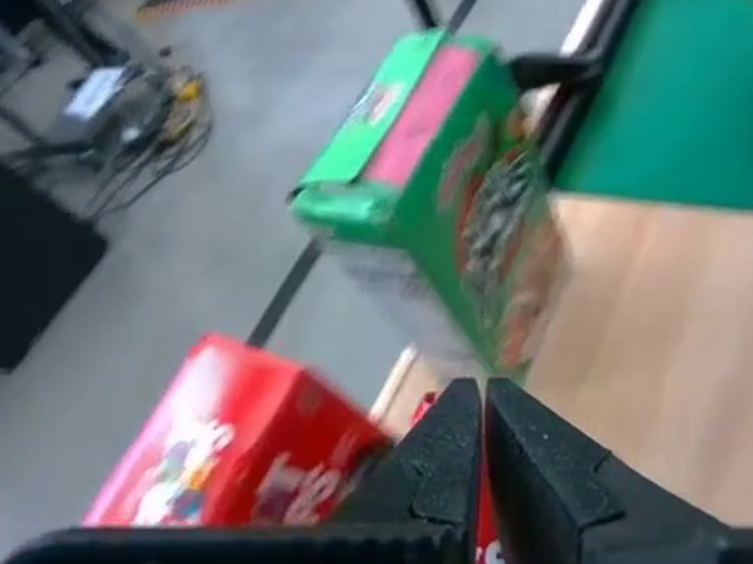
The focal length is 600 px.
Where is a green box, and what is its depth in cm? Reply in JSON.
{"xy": [419, 203], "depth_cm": 16.8}
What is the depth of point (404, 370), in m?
0.28
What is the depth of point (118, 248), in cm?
223.4
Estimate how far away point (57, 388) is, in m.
1.91
